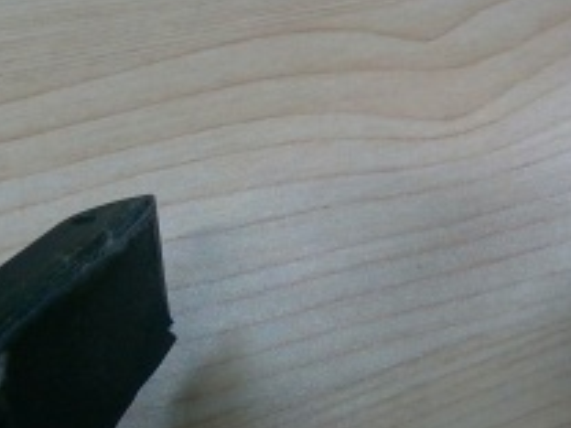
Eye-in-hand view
Q: If you measured straight from the surface at x=59, y=171 to the surface at x=506, y=130 with a ruler, what would you get?
A: It's about 10 cm.
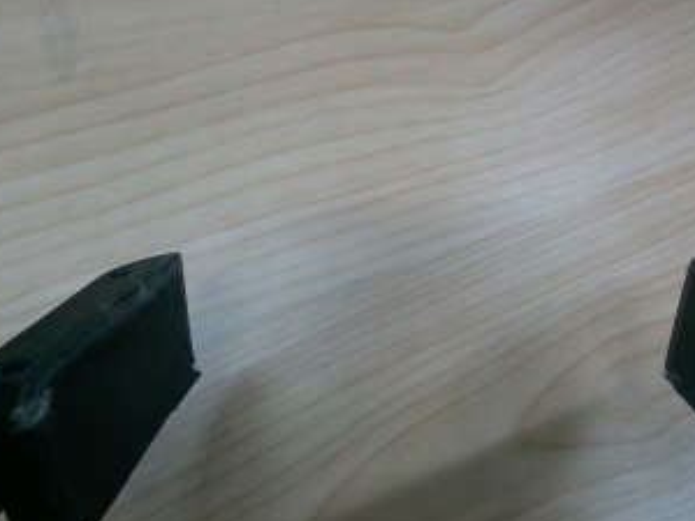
Q: If you measured straight from the surface at x=262, y=221 to the surface at x=19, y=109 with a ruler, what would you get?
A: It's about 8 cm.
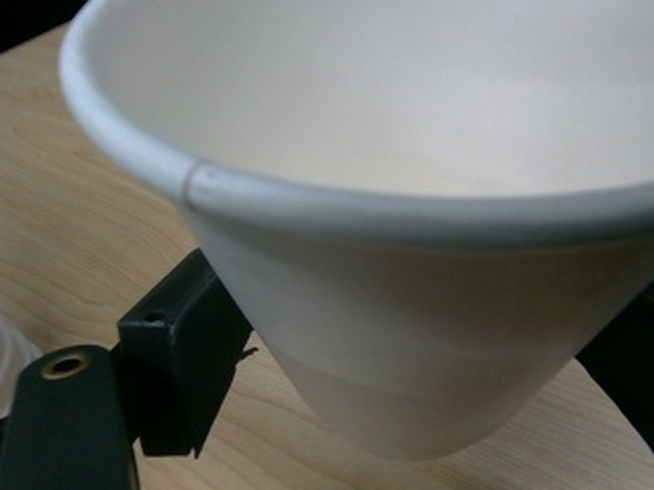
Q: If you measured straight from the surface at x=272, y=397 to the surface at x=276, y=35 with a ruler, what would you get?
A: It's about 16 cm.
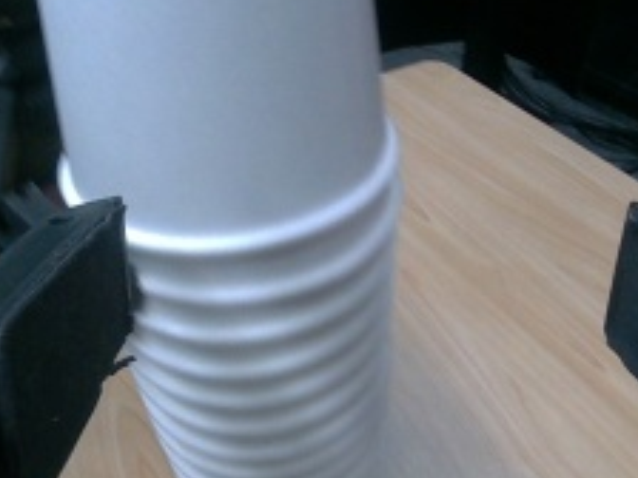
Q: If you measured straight from the surface at x=226, y=157 to the surface at x=331, y=49 with a ruler, what would you get?
A: It's about 3 cm.
